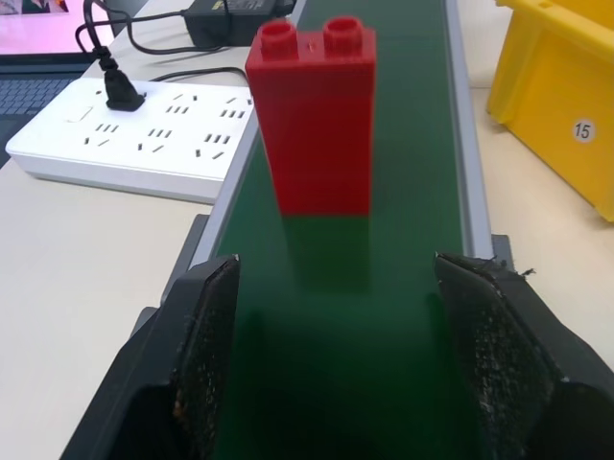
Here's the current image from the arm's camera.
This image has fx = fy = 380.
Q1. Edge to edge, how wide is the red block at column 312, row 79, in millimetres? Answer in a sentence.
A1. The estimated width of the red block at column 312, row 79 is 32 mm.

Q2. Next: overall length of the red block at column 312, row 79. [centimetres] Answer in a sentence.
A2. In the real world, the longest dimension of the red block at column 312, row 79 is about 5.8 cm.

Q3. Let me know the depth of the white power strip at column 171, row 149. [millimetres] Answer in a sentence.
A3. Seen from the camera, the white power strip at column 171, row 149 lies at a depth of 239 mm.

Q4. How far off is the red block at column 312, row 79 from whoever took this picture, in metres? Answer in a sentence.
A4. In this image, the depth of the red block at column 312, row 79 is roughly 0.097 m.

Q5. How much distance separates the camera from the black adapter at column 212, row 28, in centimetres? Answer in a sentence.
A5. The black adapter at column 212, row 28 has a depth from the camera of 36.1 cm.

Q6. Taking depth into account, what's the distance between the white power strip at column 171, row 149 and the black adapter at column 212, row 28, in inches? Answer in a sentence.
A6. The real-world distance between the white power strip at column 171, row 149 and the black adapter at column 212, row 28 is approximately 7.4 in.

